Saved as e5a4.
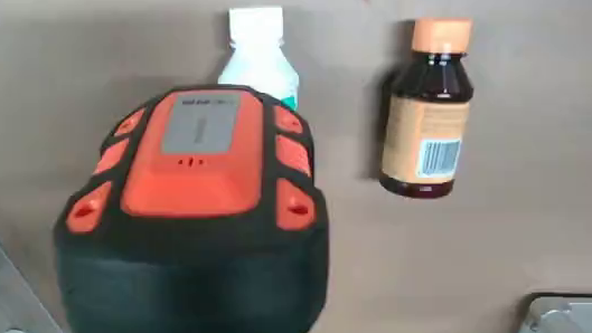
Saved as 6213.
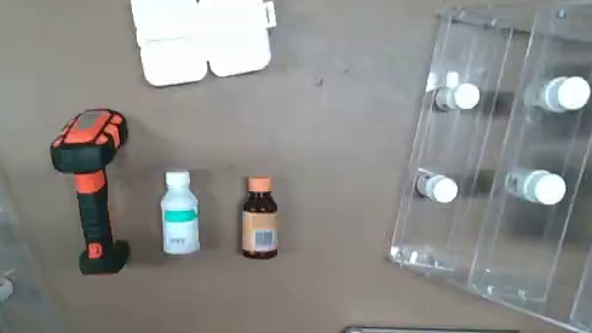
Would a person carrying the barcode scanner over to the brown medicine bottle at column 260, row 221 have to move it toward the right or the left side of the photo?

Right

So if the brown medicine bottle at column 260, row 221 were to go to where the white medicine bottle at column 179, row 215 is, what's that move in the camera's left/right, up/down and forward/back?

3.8 inches to the left, 0.3 inches up, 0.0 inches back

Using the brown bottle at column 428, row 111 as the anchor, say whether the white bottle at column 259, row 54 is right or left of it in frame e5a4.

Left

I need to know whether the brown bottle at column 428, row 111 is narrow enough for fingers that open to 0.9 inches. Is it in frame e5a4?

Nope

